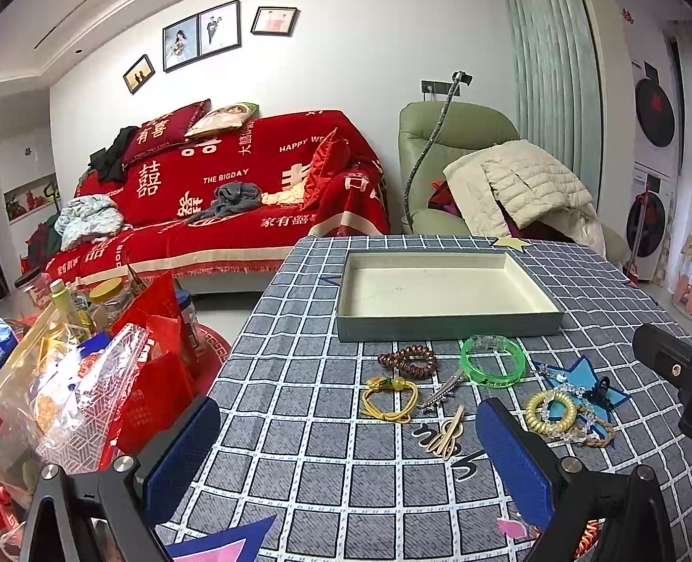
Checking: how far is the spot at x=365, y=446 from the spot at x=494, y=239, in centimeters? 58.5 cm
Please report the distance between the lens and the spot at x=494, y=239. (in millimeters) 646 mm
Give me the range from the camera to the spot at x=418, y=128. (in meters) 1.345 m
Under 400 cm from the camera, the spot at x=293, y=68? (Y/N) Y
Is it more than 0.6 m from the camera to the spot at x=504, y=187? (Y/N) Y
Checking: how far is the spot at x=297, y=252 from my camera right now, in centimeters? 61.1 cm
